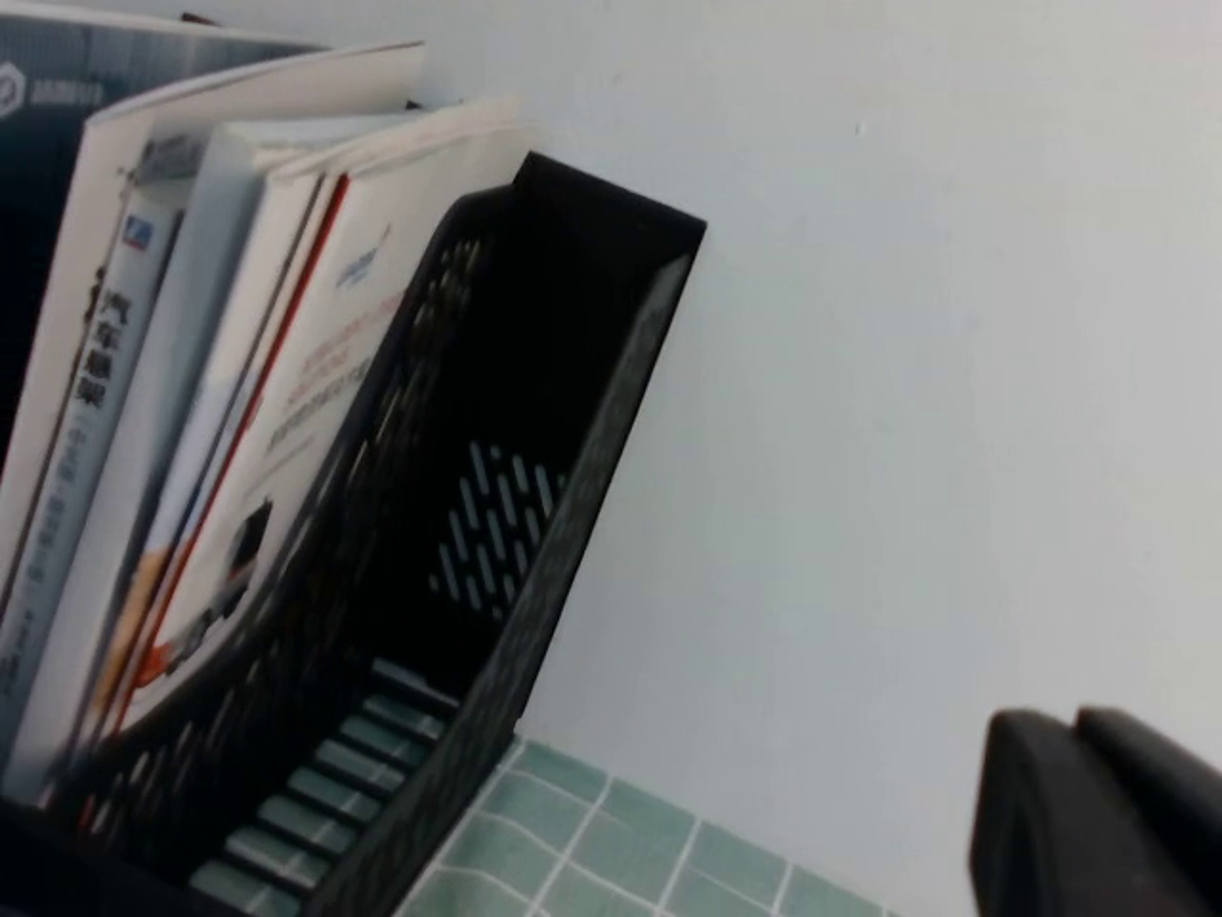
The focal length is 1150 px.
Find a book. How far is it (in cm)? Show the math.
Location: (117, 329)
Endpoints: (52, 455), (100, 469)
Size in the image = √((100 − 52)² + (469 − 455)²) = 50 px
Physical size ≈ 1.4 cm
Depth = focal length × physical size ÷ size in the image = 1150 × 1.4 ÷ 50 = 32.2 cm
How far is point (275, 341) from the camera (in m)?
0.33
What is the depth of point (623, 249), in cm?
51.2
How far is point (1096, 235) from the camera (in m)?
0.46
